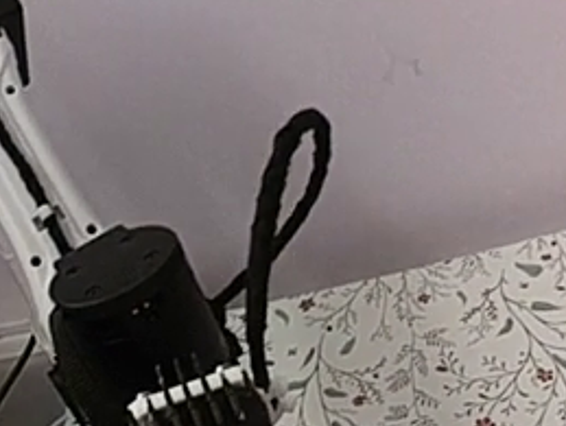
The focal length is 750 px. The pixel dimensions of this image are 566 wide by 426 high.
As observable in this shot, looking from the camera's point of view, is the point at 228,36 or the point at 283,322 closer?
the point at 228,36

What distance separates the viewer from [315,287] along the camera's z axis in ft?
2.81

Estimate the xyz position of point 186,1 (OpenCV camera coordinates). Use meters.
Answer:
(-0.092, -0.199, 0.681)

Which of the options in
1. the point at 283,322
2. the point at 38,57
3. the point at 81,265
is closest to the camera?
the point at 81,265

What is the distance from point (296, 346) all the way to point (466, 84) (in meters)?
0.32

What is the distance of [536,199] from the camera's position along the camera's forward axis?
82.0cm

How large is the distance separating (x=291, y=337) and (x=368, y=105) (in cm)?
24.6

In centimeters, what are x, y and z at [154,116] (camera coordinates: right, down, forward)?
(-13.0, -9.6, 74.0)

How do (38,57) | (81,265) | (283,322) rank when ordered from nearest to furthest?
(81,265) → (38,57) → (283,322)

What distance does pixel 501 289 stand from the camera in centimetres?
72.4

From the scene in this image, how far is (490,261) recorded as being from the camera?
2.514 feet

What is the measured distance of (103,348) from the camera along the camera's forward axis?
27.2cm

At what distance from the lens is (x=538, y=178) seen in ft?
2.64

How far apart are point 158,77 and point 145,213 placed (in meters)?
0.16

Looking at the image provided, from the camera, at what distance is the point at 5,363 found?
0.81m

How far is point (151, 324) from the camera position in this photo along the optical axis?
0.892 feet

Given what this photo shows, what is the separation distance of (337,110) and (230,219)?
0.552 feet

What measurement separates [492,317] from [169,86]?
388mm

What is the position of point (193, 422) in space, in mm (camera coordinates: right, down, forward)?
(-24, 56, 193)

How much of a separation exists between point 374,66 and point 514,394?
1.123ft

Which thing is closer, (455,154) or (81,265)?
(81,265)

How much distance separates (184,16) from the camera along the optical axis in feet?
2.26
